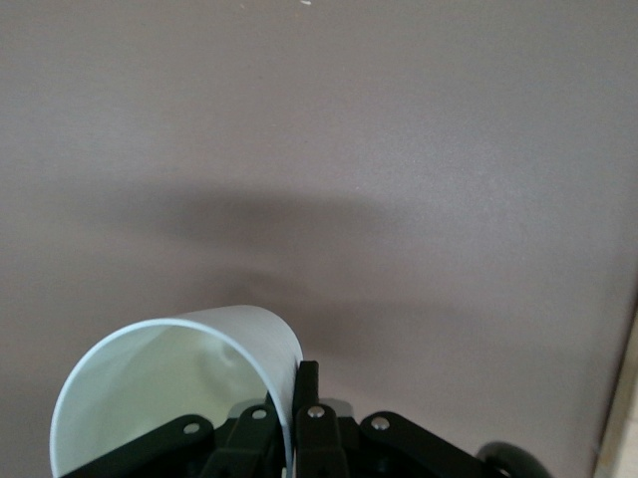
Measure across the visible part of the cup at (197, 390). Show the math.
Actual size ~ 7.3 cm
Edges: (60, 392), (293, 390)
Size in pixels = sqrt((293 - 60)**2 + (392 - 390)**2) = 233 px
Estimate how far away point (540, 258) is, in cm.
23.4
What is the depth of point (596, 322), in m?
0.234
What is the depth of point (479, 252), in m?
0.237
